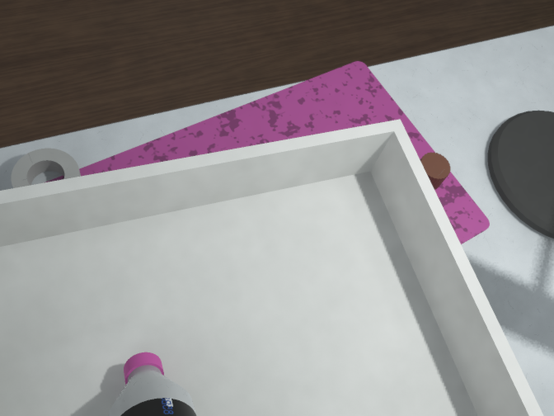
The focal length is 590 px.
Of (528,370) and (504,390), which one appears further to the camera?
(528,370)

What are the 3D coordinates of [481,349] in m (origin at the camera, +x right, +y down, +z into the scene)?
(0.168, 0.116, 0.483)

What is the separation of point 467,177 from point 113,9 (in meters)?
1.210

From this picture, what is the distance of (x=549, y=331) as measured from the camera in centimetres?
56.2

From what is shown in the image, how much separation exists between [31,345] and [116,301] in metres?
0.074

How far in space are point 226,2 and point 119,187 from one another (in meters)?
1.263

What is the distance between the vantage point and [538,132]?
2.147ft

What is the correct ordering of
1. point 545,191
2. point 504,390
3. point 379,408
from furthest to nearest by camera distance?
point 545,191
point 379,408
point 504,390

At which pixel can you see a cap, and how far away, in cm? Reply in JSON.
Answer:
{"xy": [435, 167], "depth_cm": 59.5}

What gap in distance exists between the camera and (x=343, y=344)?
1.695 ft

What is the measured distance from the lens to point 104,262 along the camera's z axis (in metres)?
0.514

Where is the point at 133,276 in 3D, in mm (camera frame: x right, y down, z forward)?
(-125, 59, 513)

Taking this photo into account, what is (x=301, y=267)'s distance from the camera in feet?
1.785

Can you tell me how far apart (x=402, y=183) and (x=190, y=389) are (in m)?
0.263

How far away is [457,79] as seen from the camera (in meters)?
0.696

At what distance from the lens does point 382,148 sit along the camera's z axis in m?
0.570

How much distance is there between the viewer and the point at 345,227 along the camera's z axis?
572 millimetres

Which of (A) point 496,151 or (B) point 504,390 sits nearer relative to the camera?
(B) point 504,390
